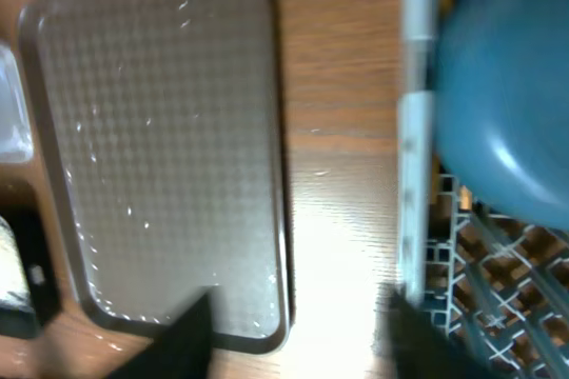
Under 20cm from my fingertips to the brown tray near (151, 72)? No
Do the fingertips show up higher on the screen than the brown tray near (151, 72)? No
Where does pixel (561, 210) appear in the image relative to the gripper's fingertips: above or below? Above
